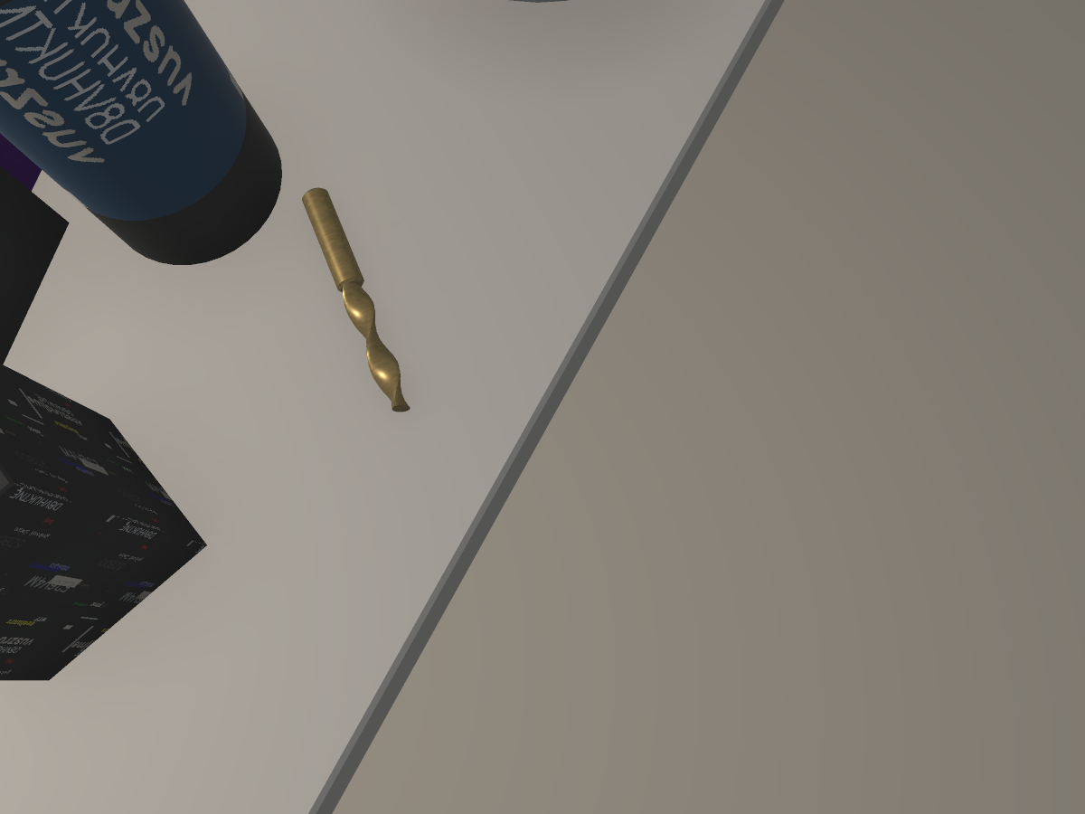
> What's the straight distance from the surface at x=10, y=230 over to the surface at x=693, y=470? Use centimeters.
76.5 cm
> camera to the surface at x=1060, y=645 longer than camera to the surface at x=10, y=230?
yes
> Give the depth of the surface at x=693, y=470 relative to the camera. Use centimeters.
102.5 cm
